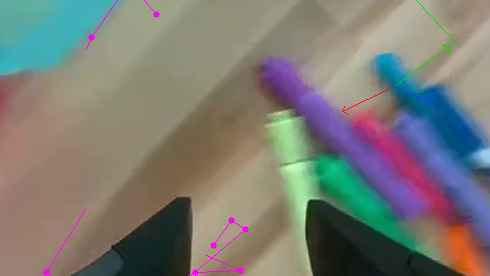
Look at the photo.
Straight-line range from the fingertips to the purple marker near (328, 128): twelve centimetres.
